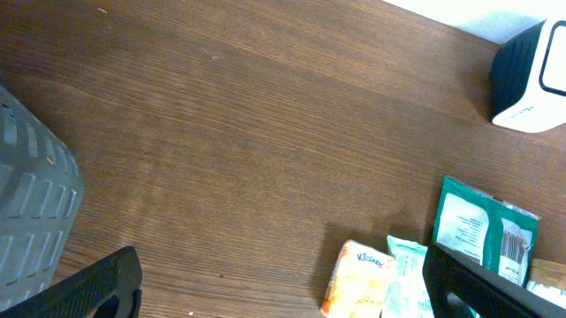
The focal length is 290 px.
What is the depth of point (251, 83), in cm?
33.0
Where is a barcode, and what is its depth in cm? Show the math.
Location: (514, 243)
Edge pixels: (508, 257), (517, 235)
Size in the image = √((517 − 508)² + (257 − 235)²) = 24 px
Physical size ≈ 2.9 cm
Distance from the camera = focal length × physical size / size in the image = 290 × 2.9 / 24 = 35.0 cm
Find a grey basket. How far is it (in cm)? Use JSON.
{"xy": [42, 186], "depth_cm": 18.5}
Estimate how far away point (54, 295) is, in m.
0.06
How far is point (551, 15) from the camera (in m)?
0.38
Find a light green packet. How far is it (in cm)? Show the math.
Location: (484, 228)
Edge pixels: (437, 209), (532, 252)
Size in the image = √((532 − 437)² + (252 − 209)²) = 104 px
Physical size ≈ 13.1 cm
Distance from the camera = focal length × physical size / size in the image = 290 × 13.1 / 104 = 36.5 cm
